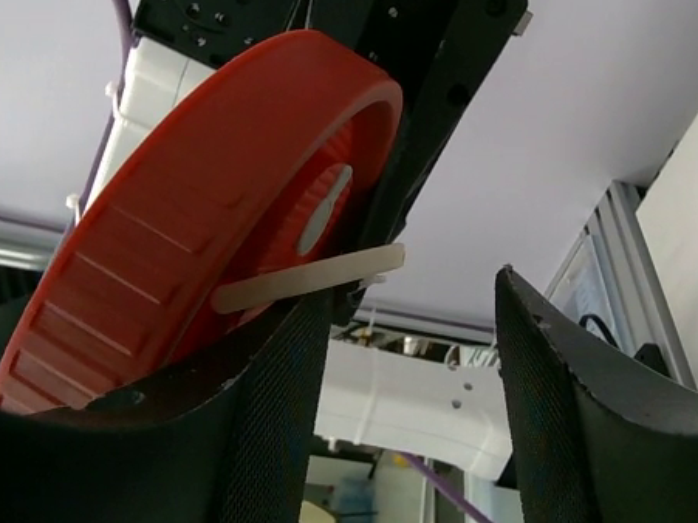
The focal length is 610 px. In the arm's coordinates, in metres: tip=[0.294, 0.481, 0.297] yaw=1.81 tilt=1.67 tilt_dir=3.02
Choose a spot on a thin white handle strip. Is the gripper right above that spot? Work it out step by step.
Thin white handle strip: pixel (355, 266)
Spot straight below the gripper: right of the image
Error right in the image ≈ 0.008 m, ignoring height (the point only appears left of the landing spot because of the viewpoint)
Error up in the image ≈ -0.013 m
Image right, in the arm's axes = (cos(yaw), sin(yaw)) = (cos(1.81), sin(1.81)) = (-0.237, 0.972)
Image up, in the arm's axes = (-sin(yaw), cos(yaw)) = (-0.972, -0.237)
Move = error right · image right + error up · image up = 0.008 · (-0.237, 0.972) + (-0.013) · (-0.972, -0.237) = (0.011, 0.011) m
New position = tip + move = (0.294, 0.481) + (0.011, 0.011) = (0.305, 0.492) m
Distance to move = √(0.011² + 0.011²) = 0.016 m
Lined up (within 0.02 m)? 0.016 < 0.02, so yes
